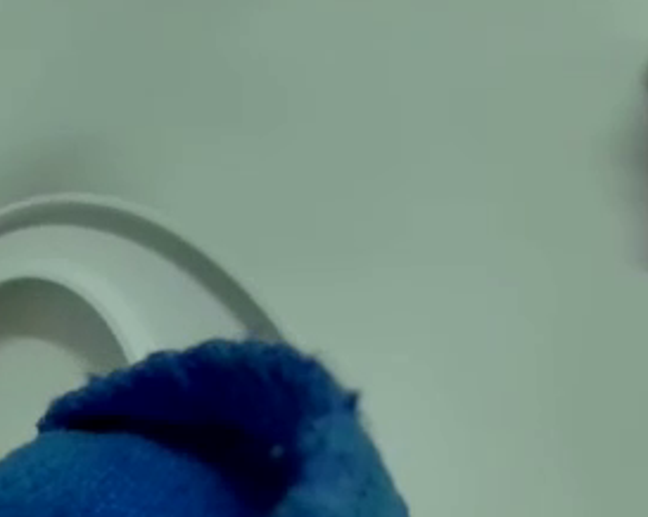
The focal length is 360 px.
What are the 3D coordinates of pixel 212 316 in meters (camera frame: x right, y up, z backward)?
(-0.043, -0.022, -0.134)

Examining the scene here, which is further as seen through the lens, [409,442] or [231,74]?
[231,74]

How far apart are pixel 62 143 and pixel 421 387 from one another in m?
0.496

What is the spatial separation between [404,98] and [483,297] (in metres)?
0.215

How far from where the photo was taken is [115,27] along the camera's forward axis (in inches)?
16.64

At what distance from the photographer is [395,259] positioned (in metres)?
0.352

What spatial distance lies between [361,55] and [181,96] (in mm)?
203

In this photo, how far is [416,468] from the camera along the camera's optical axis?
1.025 feet

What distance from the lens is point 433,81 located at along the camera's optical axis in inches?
15.26

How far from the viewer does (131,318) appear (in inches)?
5.31

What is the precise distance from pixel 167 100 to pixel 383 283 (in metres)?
0.313

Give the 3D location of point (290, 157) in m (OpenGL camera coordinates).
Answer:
(-0.031, 0.103, -0.373)

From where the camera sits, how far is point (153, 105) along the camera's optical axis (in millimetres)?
388

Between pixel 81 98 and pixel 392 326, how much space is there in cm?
45.9

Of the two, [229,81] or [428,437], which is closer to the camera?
[428,437]

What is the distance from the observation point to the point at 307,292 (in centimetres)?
34.3

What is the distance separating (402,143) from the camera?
0.383 meters

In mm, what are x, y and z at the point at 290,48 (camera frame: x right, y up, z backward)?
(-28, 241, -403)

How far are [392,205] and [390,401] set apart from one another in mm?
187

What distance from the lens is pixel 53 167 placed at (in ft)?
1.220

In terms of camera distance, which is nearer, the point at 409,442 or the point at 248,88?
the point at 409,442
